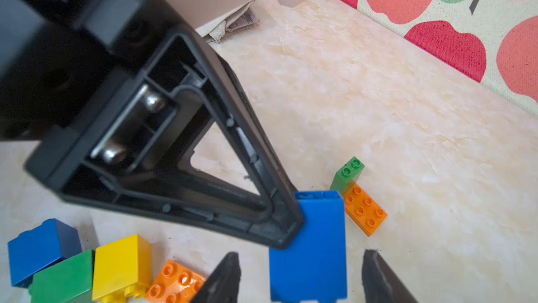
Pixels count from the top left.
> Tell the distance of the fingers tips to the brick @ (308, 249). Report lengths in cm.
About 1.2 cm straight-line.
